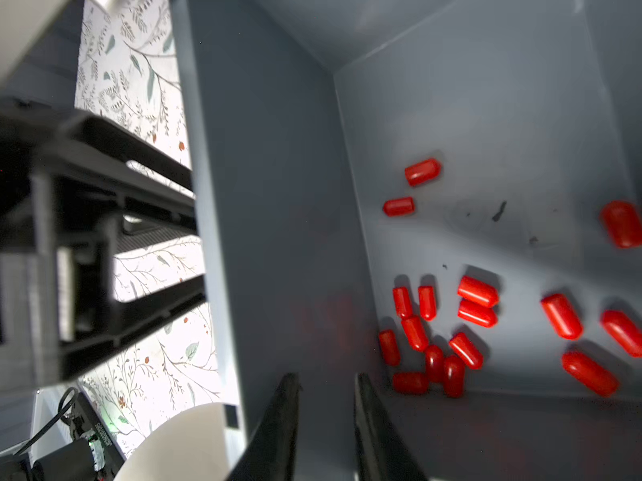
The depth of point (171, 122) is 30 centimetres.
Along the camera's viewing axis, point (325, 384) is 12 centimetres out.
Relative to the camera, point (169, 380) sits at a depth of 31 centimetres.
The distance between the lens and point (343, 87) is 18 centimetres.
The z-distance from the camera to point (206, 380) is 28 centimetres.
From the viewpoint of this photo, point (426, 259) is 15 centimetres away.
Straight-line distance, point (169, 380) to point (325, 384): 28 centimetres.
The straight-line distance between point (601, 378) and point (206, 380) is 30 centimetres.
